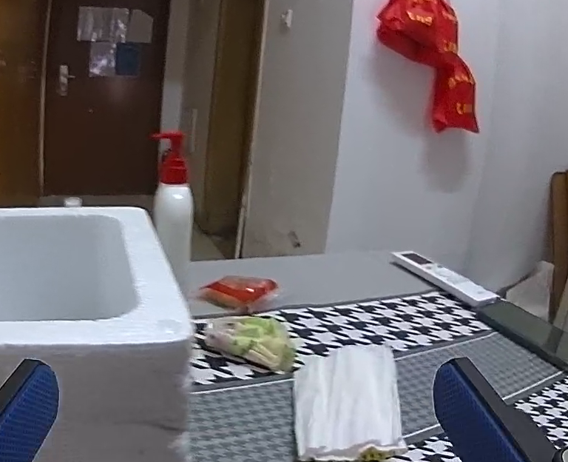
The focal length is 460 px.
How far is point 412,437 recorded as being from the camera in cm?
33.9

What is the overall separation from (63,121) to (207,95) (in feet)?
4.645

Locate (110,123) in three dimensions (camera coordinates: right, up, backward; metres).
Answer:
(-1.486, 0.934, -3.656)

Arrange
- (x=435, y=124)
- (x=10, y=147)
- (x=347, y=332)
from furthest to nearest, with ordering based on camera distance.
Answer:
1. (x=10, y=147)
2. (x=435, y=124)
3. (x=347, y=332)

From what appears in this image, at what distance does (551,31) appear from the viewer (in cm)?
184.6

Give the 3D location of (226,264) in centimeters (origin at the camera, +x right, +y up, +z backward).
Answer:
(-8.3, -4.9, -65.5)

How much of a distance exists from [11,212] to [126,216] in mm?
80

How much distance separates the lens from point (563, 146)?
2108 millimetres

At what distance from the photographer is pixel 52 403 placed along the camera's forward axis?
9.9 centimetres

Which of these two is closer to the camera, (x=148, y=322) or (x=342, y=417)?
(x=148, y=322)

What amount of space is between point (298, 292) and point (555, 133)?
2.103 meters

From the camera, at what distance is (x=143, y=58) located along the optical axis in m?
3.598

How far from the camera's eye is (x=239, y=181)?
299.7 centimetres

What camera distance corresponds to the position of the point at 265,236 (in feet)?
7.091

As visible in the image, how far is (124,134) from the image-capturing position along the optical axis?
373.7 centimetres

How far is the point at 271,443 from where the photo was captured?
32.0 centimetres

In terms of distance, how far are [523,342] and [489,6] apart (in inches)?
66.59

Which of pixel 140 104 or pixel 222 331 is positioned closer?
pixel 222 331

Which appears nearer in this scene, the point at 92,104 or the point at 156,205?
the point at 156,205

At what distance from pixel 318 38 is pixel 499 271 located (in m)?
1.435

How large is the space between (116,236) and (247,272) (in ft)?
1.228

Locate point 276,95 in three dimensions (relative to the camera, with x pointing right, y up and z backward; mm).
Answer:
(-30, 622, -2029)

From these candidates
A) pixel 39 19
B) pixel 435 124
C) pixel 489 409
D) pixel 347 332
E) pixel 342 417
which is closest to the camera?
pixel 489 409
